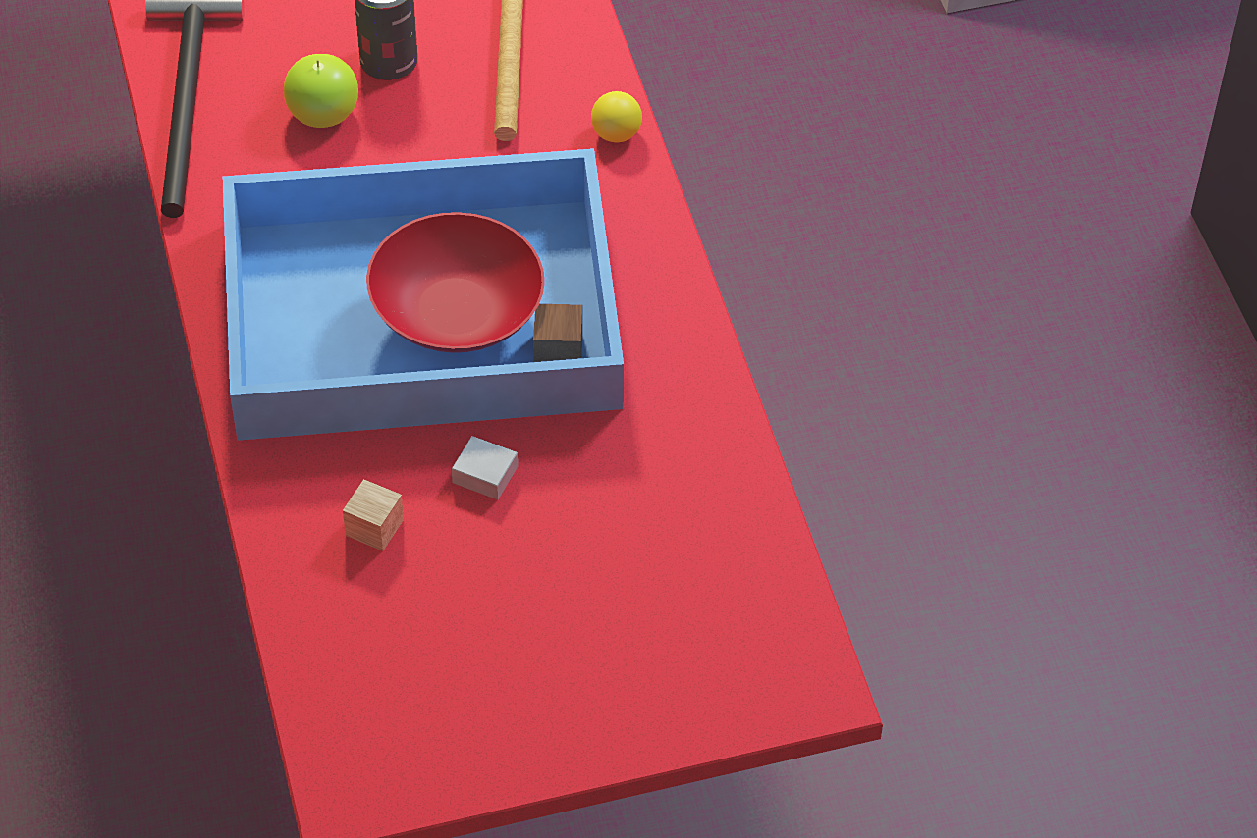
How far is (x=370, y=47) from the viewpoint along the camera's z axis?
3331 mm

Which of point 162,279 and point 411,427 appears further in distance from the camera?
point 162,279

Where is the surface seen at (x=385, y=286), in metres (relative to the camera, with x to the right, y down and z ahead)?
(-0.256, -0.140, 3.124)

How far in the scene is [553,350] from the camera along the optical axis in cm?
308.8

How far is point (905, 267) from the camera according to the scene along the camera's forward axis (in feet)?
13.733

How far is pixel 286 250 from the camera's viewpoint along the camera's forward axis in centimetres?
321.1

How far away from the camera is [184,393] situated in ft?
13.244

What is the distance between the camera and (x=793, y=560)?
116.98 inches

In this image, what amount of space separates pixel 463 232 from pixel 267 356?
24.7 centimetres

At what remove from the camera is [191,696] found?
374.2 centimetres

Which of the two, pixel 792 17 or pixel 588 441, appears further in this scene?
pixel 792 17

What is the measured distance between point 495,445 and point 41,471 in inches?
44.61

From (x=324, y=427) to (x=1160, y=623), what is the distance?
1.283m

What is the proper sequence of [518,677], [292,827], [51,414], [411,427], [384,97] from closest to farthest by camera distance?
1. [518,677]
2. [411,427]
3. [384,97]
4. [292,827]
5. [51,414]

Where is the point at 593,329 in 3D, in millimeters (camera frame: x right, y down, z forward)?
(-37, -95, 3148)

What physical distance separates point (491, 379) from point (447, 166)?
291 mm

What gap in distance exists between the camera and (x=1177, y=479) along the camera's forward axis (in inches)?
156.01
